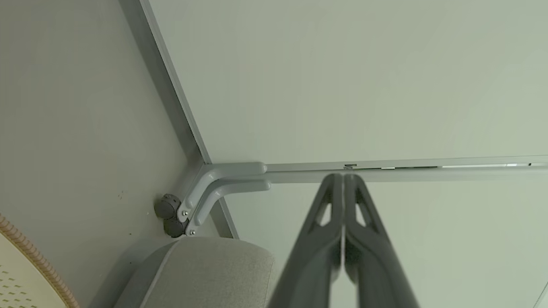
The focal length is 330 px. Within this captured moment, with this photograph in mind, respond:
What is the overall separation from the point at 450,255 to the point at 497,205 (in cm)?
27.0

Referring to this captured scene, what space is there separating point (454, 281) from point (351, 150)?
2.427 feet

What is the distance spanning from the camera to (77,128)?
67.1 centimetres

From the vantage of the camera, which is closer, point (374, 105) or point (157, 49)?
point (374, 105)

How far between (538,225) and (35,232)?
126.9cm

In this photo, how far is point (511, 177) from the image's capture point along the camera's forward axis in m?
0.82

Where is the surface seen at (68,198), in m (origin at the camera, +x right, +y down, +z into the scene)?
(-0.360, 0.080, 0.644)

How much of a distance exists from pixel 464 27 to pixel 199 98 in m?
0.64

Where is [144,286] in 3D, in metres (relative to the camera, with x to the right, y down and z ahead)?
(-0.243, 0.253, 0.666)

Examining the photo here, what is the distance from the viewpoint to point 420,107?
2.510 feet

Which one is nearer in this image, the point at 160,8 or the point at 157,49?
the point at 160,8

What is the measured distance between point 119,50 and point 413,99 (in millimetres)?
672

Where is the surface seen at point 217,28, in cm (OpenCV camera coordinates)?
(-11.7, -27.4, 75.9)

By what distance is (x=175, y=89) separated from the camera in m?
0.88

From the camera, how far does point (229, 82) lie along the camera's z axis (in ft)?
2.73

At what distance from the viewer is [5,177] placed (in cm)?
54.3

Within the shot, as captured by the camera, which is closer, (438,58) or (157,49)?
(438,58)

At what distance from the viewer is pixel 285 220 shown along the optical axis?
110.0 centimetres

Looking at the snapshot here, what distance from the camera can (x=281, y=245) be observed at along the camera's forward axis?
3.864ft

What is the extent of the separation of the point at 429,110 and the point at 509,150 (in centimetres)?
26.1

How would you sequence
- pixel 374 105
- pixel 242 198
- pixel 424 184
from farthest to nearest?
pixel 242 198 → pixel 424 184 → pixel 374 105

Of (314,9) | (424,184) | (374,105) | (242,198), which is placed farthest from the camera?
(242,198)

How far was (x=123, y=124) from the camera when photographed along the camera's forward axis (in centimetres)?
78.7
